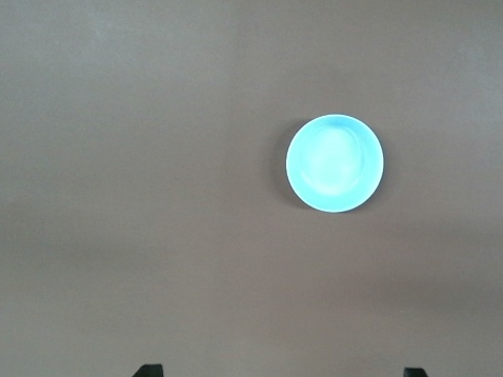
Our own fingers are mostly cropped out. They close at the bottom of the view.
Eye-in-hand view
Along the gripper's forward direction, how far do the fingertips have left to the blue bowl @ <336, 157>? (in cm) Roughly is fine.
38

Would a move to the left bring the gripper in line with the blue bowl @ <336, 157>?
no

